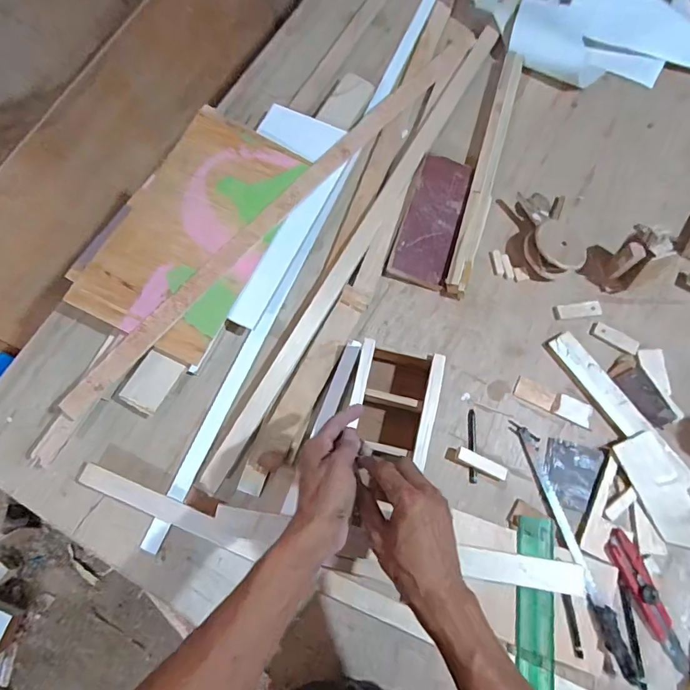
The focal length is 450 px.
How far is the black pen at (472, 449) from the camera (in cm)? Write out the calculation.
Opposite edges: (471, 408), (472, 484)
True size parallel to the image plane ≈ 10.7 cm
Size in pixels = √((472 - 471)² + (484 - 408)²) = 76 px
Distance from the camera = focal length · true size / size in pixels = 450 · 10.7 / 76 = 63.4 cm
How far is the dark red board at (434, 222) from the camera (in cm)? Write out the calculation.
Opposite edges: (449, 159), (412, 283)
True size parallel to the image plane ≈ 20.6 cm
Size in pixels = √((449 - 412)² + (283 - 159)²) = 129 px
Distance from the camera = focal length · true size / size in pixels = 450 · 20.6 / 129 = 71.9 cm
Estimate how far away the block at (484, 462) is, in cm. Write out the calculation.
Opposite edges: (456, 452), (507, 477)
True size parallel to the image plane ≈ 7.9 cm
Size in pixels = √((507 - 456)² + (477 - 452)²) = 57 px
Distance from the camera = focal length · true size / size in pixels = 450 · 7.9 / 57 = 62.4 cm
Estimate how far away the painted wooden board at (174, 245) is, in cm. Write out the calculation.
Opposite edges: (244, 127), (123, 333)
True size parallel to the image plane ≈ 36.0 cm
Size in pixels = √((244 - 123)² + (333 - 127)²) = 239 px
Distance from the camera = focal length · true size / size in pixels = 450 · 36.0 / 239 = 67.8 cm
